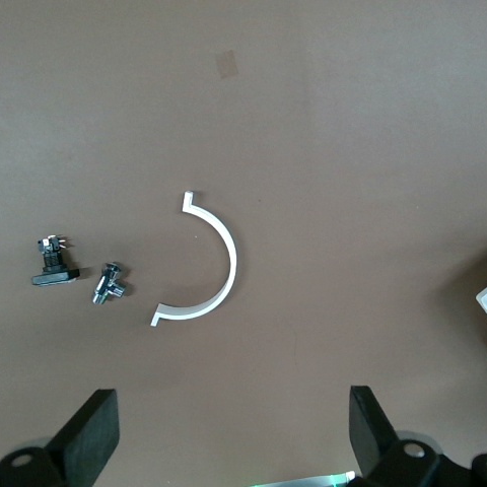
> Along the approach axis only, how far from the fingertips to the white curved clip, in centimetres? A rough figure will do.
38cm
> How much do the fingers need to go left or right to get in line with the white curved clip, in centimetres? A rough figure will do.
12cm to the left
